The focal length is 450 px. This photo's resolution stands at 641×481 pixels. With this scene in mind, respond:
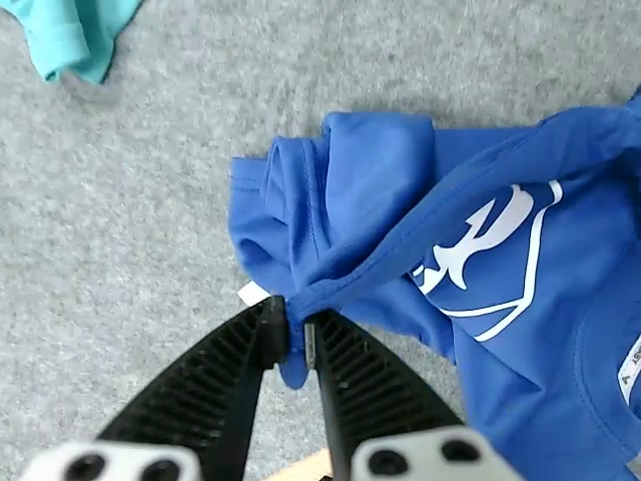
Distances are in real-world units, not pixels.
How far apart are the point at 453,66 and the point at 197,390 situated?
219 millimetres

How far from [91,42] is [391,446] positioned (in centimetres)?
25.3

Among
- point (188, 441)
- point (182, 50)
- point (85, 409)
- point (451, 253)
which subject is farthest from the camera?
point (85, 409)

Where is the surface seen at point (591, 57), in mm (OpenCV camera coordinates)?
(150, -94, 241)

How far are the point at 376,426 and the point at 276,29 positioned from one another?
0.220 meters

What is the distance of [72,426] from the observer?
0.945 ft

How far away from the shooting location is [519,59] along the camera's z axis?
0.243m

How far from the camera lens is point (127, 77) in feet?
0.833

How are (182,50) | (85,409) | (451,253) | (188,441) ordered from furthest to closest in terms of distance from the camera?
(85,409)
(182,50)
(451,253)
(188,441)

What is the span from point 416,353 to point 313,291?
0.159 metres

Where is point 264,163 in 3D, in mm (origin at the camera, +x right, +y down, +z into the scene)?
(-22, -37, 234)

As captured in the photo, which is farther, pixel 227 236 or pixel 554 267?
pixel 227 236

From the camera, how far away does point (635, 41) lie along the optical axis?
0.238 metres

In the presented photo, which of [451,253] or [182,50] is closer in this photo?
[451,253]

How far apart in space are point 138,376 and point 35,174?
5.27 inches

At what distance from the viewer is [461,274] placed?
0.720 feet

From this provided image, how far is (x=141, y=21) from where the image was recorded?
249mm

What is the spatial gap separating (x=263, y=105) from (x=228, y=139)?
27 mm

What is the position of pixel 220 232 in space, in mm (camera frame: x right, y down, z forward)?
(-51, -2, 264)

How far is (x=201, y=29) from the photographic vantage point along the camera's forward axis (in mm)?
248

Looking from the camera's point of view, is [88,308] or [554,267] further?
[88,308]

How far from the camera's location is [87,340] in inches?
10.98

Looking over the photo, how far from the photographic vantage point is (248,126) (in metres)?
0.255
